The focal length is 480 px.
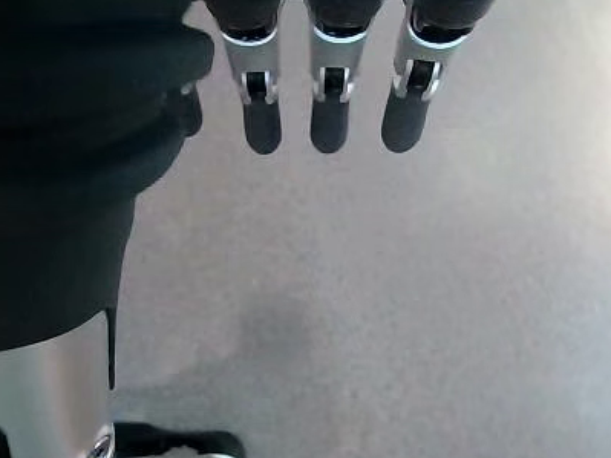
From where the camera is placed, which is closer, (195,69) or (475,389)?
(195,69)

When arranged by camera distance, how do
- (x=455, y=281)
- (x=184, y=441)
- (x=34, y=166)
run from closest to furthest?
(x=34, y=166) < (x=184, y=441) < (x=455, y=281)

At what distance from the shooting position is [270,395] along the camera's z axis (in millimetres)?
548

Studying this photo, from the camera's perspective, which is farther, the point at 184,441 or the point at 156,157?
the point at 184,441

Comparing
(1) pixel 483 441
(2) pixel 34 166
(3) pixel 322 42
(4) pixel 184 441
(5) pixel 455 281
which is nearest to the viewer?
(2) pixel 34 166

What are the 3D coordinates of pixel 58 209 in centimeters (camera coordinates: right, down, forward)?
(-3.5, -0.3, 6.7)

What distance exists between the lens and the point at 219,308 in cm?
57.1

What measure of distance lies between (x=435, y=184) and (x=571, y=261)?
210 mm

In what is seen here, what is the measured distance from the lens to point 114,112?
0.217ft

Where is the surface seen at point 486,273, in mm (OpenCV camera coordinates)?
(237, 59, 649)

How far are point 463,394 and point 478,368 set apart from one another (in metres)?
0.039

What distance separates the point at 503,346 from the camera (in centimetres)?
62.0

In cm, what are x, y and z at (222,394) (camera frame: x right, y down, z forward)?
(-9.4, 18.9, 54.0)

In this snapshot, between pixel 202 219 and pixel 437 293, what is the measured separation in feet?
1.031

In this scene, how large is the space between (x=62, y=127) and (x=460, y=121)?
721mm

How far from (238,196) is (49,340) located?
550 millimetres

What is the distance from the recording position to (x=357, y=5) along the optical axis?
129mm

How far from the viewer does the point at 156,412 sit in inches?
20.49

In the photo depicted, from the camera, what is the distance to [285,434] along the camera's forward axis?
0.538 m

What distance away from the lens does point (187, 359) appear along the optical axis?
0.545m

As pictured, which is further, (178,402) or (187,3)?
(178,402)

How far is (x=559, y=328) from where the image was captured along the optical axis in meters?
0.642
